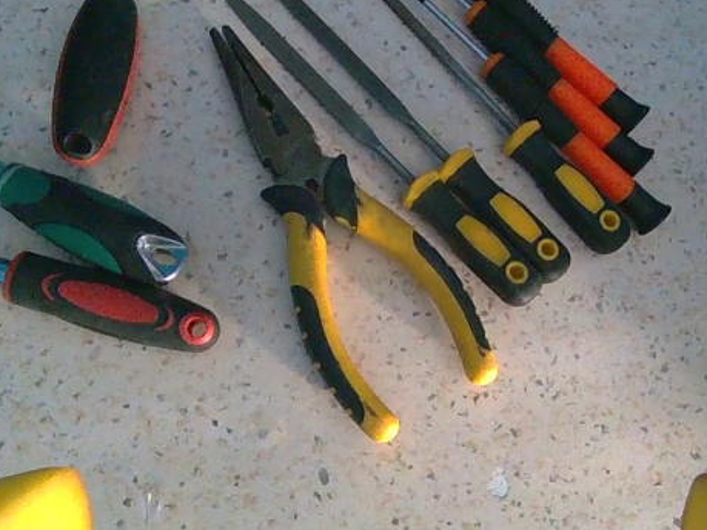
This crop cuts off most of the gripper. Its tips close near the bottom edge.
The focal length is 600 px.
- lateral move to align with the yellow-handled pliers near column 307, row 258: left: 27 mm
